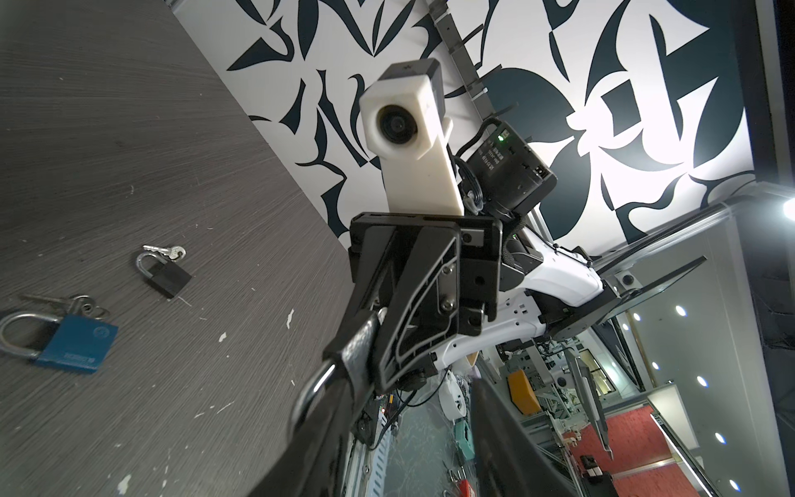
Using the camera's axis convention (x right, y down, z forward), give the vector in meters that goes from the gripper's fingertips to the silver key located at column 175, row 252. (-0.274, -0.034, 0.234)
